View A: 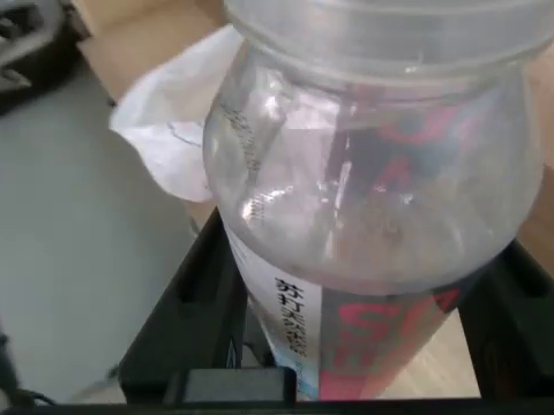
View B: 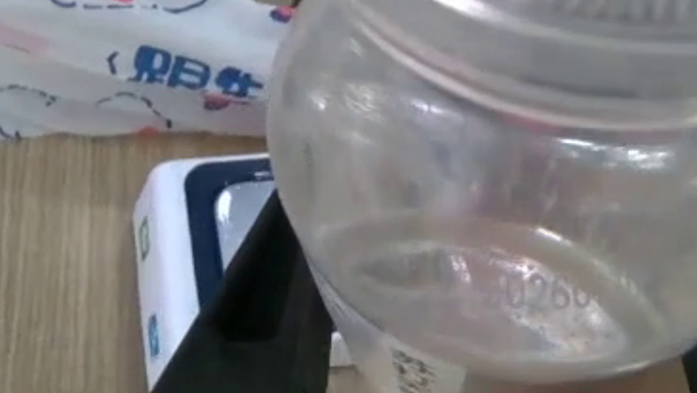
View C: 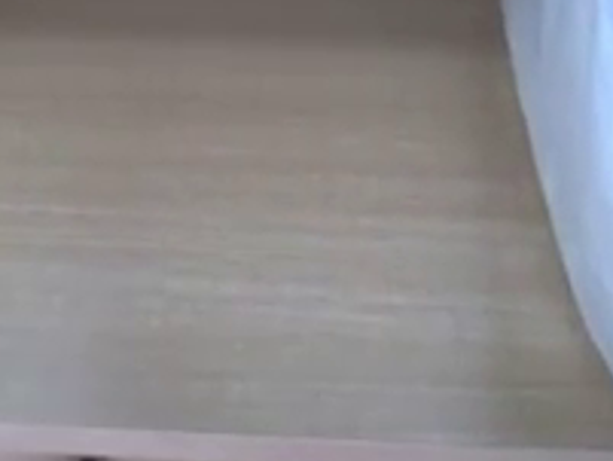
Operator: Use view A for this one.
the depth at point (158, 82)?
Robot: 56.9 cm
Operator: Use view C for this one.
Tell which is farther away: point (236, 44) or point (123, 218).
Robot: Point (236, 44)
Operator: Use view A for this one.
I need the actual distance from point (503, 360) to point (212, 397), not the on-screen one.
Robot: 6.0 cm
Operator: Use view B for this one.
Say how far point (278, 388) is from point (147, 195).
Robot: 22.5 cm
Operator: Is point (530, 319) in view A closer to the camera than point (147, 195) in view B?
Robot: Yep
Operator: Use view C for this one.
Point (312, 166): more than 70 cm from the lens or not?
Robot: Nope
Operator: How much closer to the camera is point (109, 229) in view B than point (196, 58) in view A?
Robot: 26.4 cm
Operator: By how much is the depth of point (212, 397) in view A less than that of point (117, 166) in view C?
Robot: 46.6 cm
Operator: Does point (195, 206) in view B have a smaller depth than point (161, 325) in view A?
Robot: Nope
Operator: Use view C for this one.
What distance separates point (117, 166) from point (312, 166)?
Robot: 10.3 cm
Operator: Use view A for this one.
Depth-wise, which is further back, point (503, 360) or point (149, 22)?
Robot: Point (149, 22)
